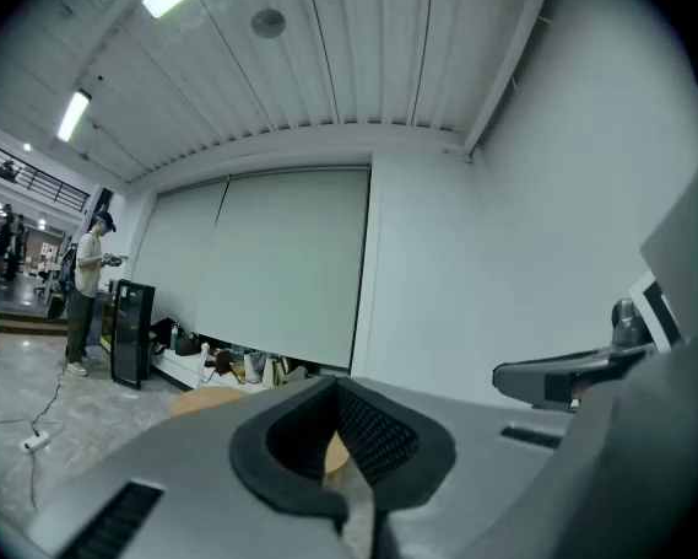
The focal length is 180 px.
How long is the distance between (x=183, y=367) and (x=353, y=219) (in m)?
2.309

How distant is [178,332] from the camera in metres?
1.539

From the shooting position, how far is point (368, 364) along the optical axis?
128.8 cm

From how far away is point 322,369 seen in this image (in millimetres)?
1745

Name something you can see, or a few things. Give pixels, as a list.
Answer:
- table [204, 403]

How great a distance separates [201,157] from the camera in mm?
1868

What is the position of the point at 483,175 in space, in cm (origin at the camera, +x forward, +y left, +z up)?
(151.7, -134.9, 104.4)

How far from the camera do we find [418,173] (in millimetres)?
1630

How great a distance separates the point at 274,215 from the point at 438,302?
1.782 metres

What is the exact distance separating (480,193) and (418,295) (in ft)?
4.062

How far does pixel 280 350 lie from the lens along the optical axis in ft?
5.025

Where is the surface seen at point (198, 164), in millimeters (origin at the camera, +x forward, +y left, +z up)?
(1868, 2031, 1627)

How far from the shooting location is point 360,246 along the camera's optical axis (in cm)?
170.3

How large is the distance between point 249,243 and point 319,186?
0.971 metres

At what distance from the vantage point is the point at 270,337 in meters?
1.563

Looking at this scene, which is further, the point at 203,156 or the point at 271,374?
the point at 203,156

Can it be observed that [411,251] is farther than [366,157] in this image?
No

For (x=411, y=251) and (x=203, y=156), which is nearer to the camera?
(x=411, y=251)
